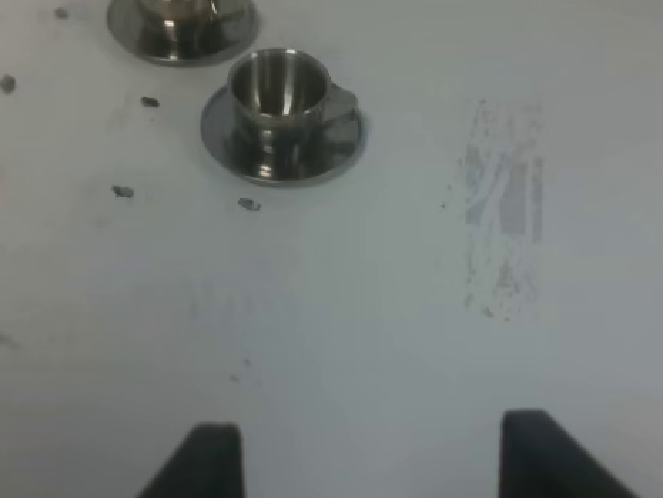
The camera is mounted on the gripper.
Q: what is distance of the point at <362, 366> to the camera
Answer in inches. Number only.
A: 16.3
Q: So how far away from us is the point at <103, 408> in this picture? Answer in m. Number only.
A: 0.394
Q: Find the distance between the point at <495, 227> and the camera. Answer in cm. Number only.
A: 47.7
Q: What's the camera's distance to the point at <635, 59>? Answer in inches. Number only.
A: 22.8
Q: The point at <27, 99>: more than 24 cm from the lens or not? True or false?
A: true
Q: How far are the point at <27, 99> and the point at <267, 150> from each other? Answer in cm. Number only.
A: 15.6
